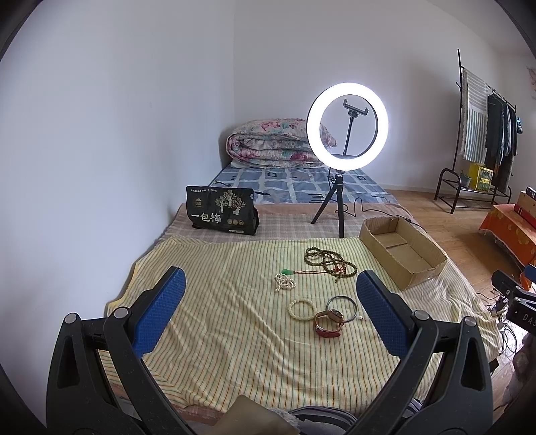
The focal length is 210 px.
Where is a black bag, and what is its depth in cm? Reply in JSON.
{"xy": [222, 209], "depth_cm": 63.6}
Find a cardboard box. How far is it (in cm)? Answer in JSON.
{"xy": [408, 256], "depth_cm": 50.8}
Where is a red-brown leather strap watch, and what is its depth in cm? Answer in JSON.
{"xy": [335, 316], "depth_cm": 35.8}
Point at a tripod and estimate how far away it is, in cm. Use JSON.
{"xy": [354, 112], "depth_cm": 47.8}
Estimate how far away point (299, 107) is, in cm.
161.6
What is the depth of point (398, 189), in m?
1.915
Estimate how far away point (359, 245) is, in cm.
58.3
